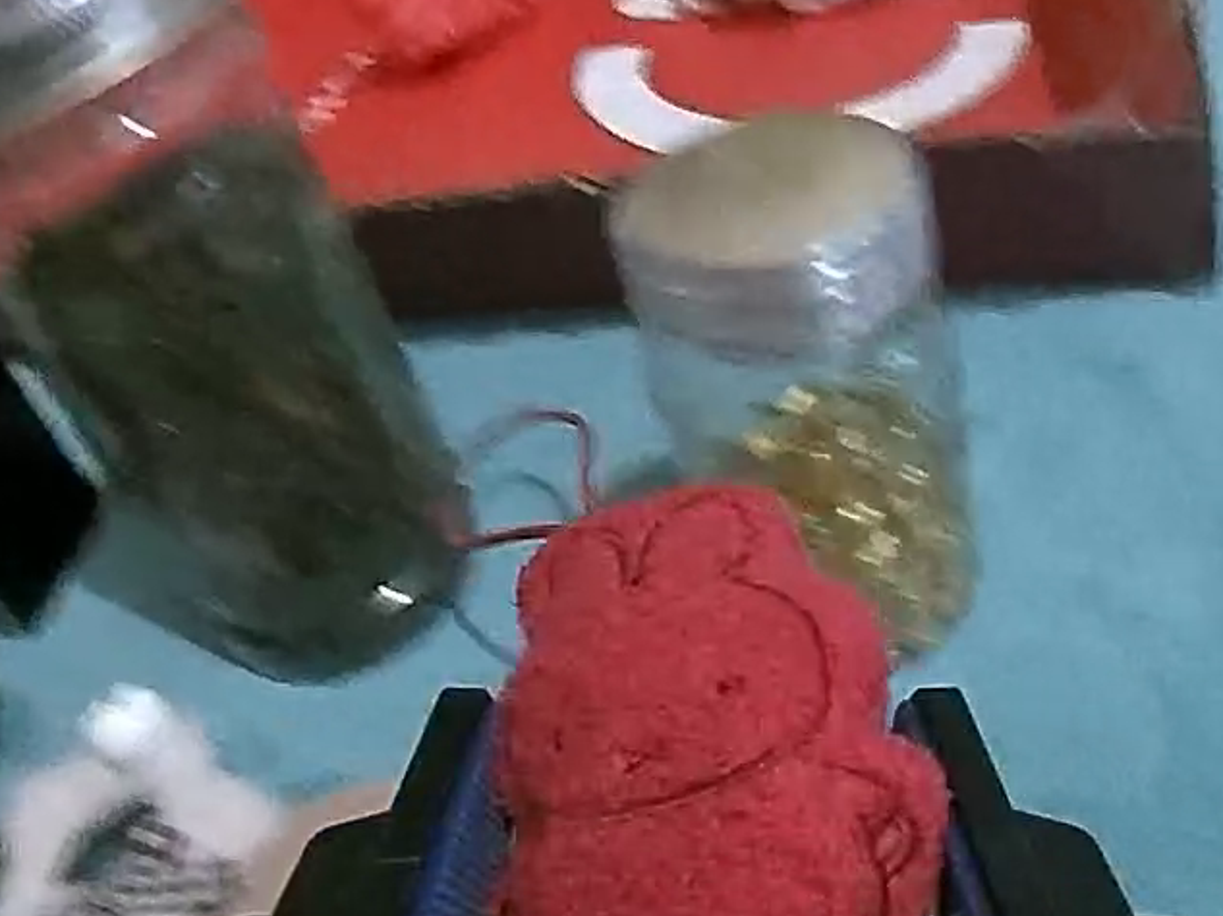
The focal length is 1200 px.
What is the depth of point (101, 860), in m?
0.169
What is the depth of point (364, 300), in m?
0.186
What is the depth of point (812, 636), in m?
0.102
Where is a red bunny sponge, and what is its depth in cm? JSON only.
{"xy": [717, 891], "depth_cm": 8.5}
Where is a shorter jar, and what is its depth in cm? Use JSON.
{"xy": [771, 254], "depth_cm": 13.9}
